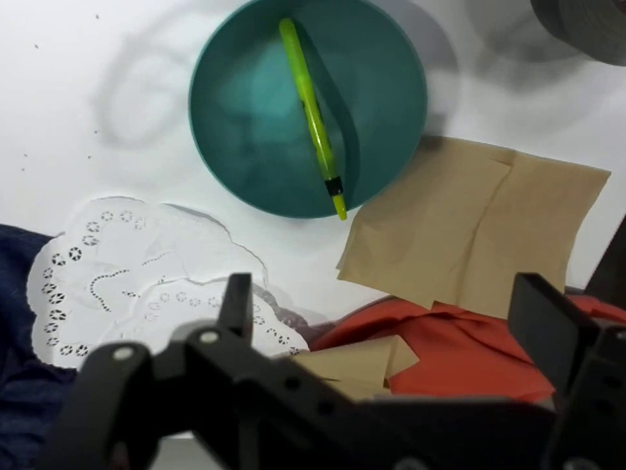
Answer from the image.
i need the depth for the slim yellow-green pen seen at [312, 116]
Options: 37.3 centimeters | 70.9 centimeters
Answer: 37.3 centimeters
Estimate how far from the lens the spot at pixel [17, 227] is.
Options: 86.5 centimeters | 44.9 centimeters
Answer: 44.9 centimeters
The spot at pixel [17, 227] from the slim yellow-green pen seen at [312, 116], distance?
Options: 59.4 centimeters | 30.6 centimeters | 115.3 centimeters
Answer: 30.6 centimeters
